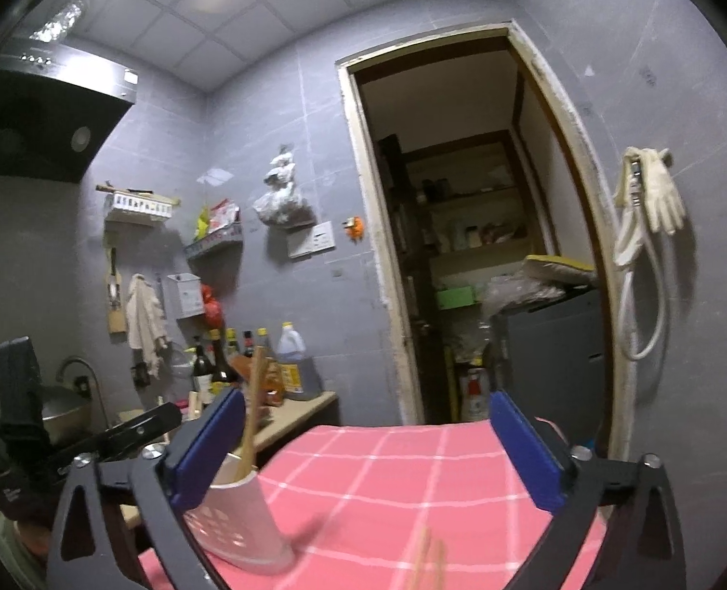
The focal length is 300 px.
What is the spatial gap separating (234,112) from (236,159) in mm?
296

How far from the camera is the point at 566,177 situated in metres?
1.137

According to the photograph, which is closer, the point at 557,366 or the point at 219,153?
the point at 557,366

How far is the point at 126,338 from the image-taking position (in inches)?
29.71

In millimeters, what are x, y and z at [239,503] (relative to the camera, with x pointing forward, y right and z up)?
(204, -114, -189)

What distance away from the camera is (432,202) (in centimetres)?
206.8

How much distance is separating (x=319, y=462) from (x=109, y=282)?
2.884 ft

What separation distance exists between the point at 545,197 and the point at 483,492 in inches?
75.17

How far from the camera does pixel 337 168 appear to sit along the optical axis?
3.089 ft

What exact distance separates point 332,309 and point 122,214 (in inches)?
32.05

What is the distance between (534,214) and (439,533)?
6.740ft

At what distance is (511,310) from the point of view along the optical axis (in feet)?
3.827

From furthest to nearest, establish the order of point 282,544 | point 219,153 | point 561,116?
point 219,153 → point 561,116 → point 282,544

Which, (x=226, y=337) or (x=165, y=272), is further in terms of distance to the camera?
(x=226, y=337)

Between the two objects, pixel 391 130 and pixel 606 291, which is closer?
pixel 606 291

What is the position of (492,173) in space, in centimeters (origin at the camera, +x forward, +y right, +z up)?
(191.3, 94.9, 90.3)

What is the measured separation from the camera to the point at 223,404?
0.321 feet

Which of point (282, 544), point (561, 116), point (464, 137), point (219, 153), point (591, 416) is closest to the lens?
point (282, 544)

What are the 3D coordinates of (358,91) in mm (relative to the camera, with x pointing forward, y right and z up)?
(967, -21, 803)

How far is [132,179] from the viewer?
0.823m

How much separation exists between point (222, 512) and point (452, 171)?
2.330 m

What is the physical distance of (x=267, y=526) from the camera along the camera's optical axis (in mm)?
216

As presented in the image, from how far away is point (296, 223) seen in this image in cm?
95.1
